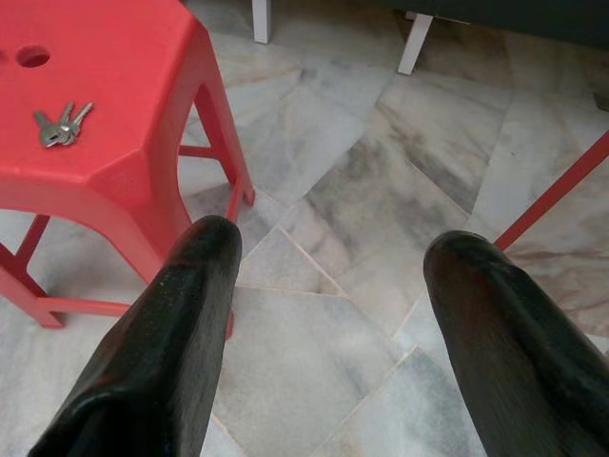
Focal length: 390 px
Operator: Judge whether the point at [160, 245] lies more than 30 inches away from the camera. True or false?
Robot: False.
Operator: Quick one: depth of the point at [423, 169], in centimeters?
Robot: 87 centimeters.
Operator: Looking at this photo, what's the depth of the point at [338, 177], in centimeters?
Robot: 85 centimeters.
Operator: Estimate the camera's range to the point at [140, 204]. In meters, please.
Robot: 0.34 meters.
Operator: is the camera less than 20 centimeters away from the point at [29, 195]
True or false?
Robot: False.
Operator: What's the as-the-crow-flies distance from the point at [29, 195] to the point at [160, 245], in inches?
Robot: 5 inches.
